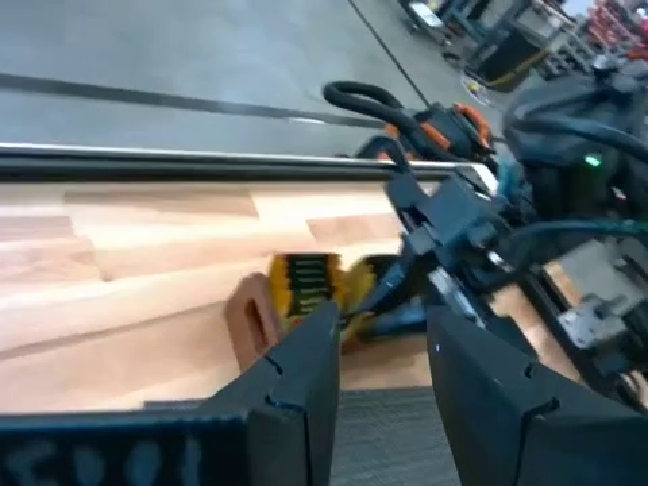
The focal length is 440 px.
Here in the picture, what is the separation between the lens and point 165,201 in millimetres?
414

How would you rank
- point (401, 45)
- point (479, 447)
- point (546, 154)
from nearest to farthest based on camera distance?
point (479, 447) < point (546, 154) < point (401, 45)

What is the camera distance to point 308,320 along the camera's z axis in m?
0.095

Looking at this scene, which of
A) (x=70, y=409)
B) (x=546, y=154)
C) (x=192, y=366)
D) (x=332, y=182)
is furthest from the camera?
(x=332, y=182)

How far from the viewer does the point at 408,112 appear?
186.9 centimetres

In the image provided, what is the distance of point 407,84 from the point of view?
11.138 ft

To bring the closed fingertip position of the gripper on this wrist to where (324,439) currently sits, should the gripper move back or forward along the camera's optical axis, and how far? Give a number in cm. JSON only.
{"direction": "back", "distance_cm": 2.8}

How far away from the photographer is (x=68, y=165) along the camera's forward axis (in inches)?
14.57

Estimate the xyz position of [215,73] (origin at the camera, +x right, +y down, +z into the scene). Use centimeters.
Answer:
(-54.1, -84.8, 222.3)

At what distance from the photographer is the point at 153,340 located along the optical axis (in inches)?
13.11

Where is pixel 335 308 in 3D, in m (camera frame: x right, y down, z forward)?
(0.003, 0.016, 0.105)

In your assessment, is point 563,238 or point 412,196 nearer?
point 563,238

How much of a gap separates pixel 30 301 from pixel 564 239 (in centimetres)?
36.8

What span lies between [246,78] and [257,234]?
209.4 centimetres

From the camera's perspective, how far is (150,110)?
1.839 m

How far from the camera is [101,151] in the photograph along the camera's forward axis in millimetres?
395

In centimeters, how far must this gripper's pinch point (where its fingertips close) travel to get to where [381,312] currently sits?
24.0

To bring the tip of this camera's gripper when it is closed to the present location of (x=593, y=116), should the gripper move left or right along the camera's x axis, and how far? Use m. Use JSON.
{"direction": "right", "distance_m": 0.139}

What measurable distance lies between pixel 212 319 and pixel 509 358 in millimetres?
321

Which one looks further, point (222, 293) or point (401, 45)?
point (401, 45)

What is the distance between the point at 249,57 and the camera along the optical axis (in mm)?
2465

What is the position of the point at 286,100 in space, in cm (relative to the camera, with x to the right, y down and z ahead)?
(-19.9, -77.5, 240.0)

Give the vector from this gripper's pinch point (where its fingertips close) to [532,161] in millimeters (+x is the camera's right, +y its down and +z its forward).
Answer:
(109, -69, 146)

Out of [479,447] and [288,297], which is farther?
[288,297]

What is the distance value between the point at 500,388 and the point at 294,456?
0.033m

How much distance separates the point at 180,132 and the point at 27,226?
5.309 ft

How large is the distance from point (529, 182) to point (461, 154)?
153.8 centimetres
